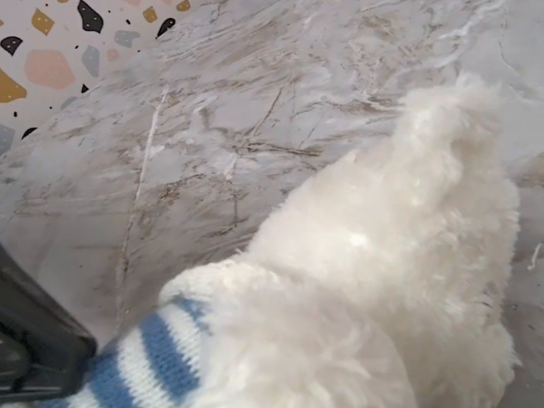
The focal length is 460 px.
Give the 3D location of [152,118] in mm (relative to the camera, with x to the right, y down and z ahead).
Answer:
(-128, -86, 526)

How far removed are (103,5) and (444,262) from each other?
2.353ft

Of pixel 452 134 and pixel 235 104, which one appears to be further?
pixel 235 104

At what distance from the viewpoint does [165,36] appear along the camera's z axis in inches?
27.81

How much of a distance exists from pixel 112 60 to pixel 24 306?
2.252ft

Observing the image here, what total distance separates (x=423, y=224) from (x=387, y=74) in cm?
29.0

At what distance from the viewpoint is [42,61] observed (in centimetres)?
69.2

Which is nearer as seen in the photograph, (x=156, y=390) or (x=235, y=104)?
(x=156, y=390)

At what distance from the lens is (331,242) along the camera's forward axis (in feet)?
0.470

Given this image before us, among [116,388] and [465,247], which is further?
[465,247]

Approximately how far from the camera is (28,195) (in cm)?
51.2

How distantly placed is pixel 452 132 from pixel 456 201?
0.069 ft

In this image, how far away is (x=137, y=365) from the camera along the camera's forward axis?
0.376 ft

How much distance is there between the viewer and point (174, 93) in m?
0.551

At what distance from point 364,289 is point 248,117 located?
1.074 feet

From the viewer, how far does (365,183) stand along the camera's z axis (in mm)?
151

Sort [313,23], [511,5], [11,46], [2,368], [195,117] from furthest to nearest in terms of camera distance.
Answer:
[11,46] > [313,23] > [195,117] > [511,5] > [2,368]

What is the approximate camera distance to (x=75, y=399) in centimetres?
12.3

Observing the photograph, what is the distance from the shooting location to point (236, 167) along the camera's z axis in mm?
394

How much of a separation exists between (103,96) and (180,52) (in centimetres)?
11.3

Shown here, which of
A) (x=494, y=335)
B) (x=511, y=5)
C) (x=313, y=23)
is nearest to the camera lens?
(x=494, y=335)

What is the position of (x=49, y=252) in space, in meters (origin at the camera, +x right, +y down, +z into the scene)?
(-0.189, 0.041, 0.418)

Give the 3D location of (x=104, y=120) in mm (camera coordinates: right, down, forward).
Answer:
(-194, -91, 574)
